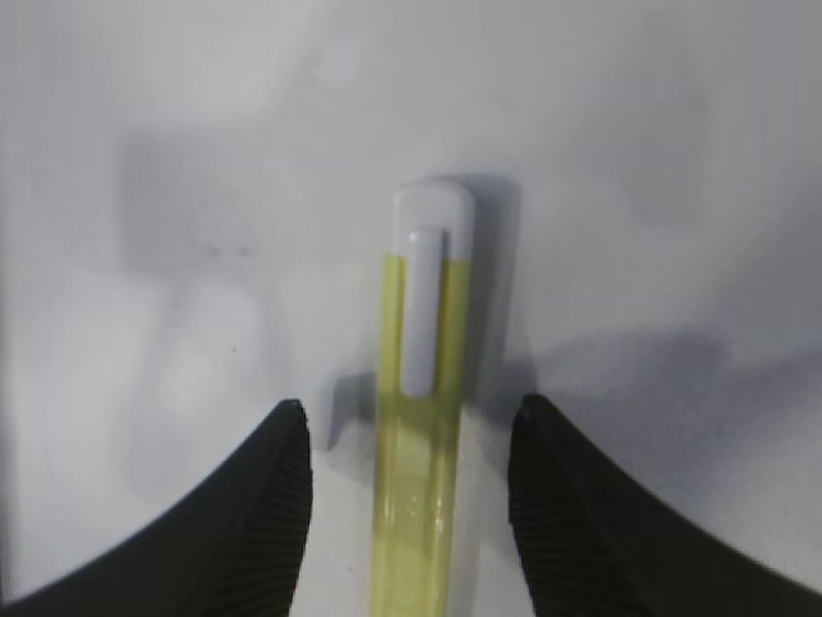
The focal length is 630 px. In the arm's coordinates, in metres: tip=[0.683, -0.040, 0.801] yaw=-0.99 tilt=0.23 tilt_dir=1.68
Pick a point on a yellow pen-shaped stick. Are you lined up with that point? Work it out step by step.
Yellow pen-shaped stick: at (423, 426)
Spot straight below the gripper: (407, 415)
Offset right in the picture ≈ 0.004 m
Offset up in the picture ≈ 0.001 m
Picture right, in the arm's axes = (cos(yaw), sin(yaw)) = (cos(-0.99), sin(-0.99)) = (0.549, -0.836)
Picture up, in the arm's axes = (-sin(yaw), cos(yaw)) = (0.836, 0.549)
Move = offset right × picture right + offset up × picture up = 0.004 × (0.549, -0.836) + 0.001 × (0.836, 0.549) = (0.003, -0.003) m
Goal = tip + move = (0.683, -0.040) + (0.003, -0.003) = (0.686, -0.043) m
Distance to move = √(0.003² + (-0.003)²) = 0.004 m
Lined up (within 0.02 m)? 0.004 < 0.02, so yes
